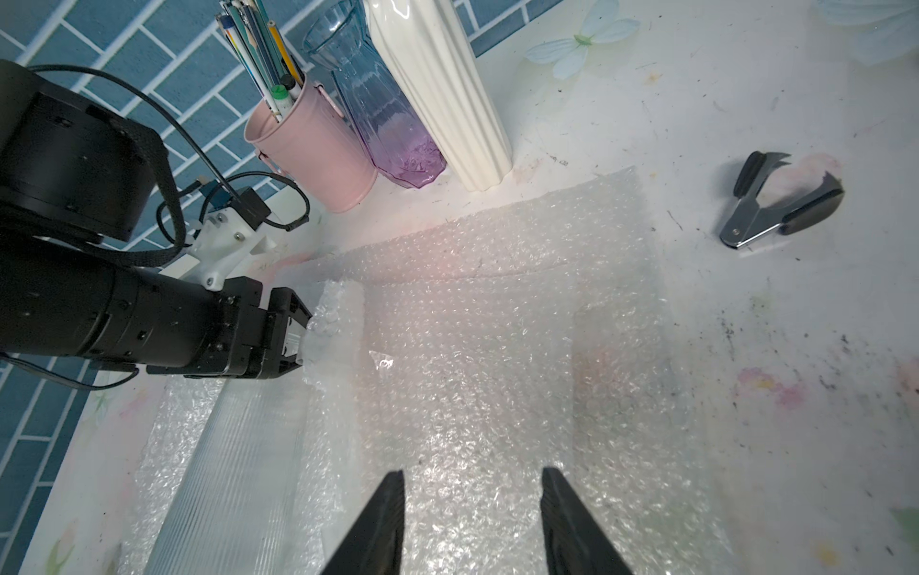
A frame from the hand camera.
Q: Would a 0.5m advance of the TCP along its approach vector fall short of the pink cup at (x=307, y=154)?
A: Nope
Q: Compute the lateral displacement of the pink cup at (x=307, y=154) from the center of the fingertips. (in m) No need to be exact.
A: 0.17 to the left
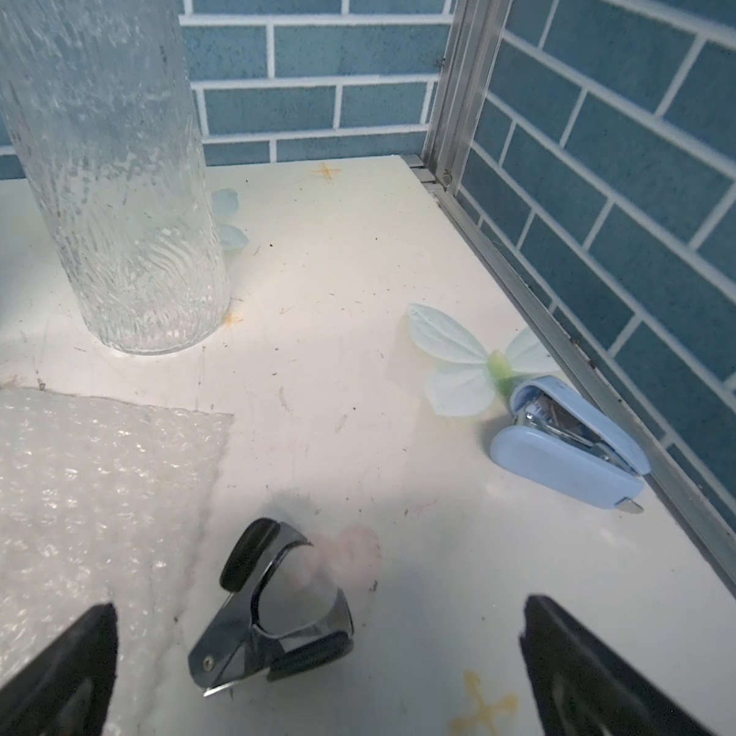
Q: Would a 0.04m advance of the TCP along its approach vector fall short of the staple remover at (x=240, y=636)?
A: Nope
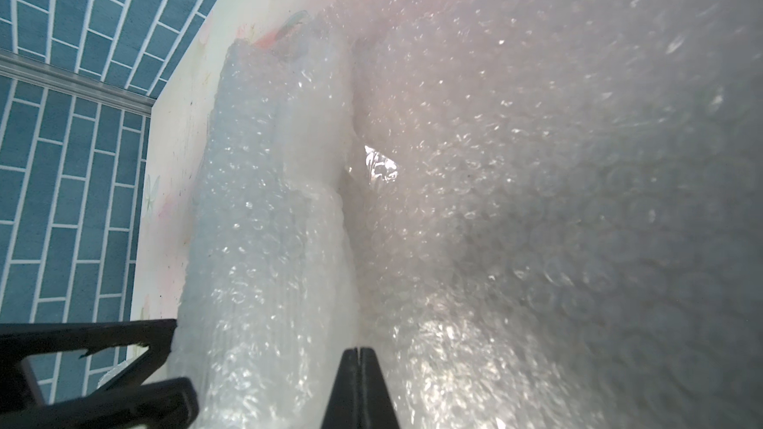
Q: Would a 0.02m advance of the TCP along its approach vector fall short of the loose sheet at (x=563, y=149)?
A: Yep
